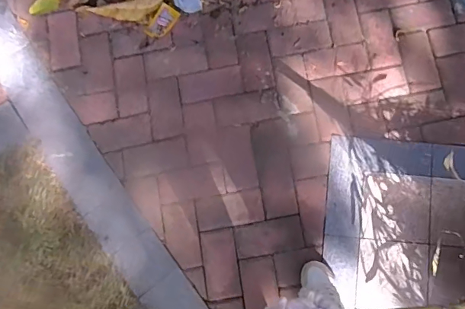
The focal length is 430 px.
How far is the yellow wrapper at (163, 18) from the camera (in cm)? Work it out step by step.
Edges: (173, 6), (151, 37)
Actual size ≈ 12.0 cm
Size in pixels = √((173 - 151)² + (37 - 6)²) = 38 px
Distance = focal length · actual size / size in pixels = 430 · 12.0 / 38 = 135.8 cm
